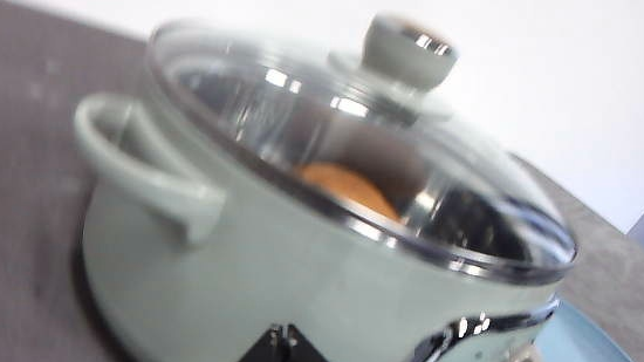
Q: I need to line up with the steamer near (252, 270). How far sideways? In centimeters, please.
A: 1.2 centimeters to the left.
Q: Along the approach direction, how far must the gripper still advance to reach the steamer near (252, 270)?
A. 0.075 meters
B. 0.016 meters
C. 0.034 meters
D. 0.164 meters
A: A. 0.075 meters
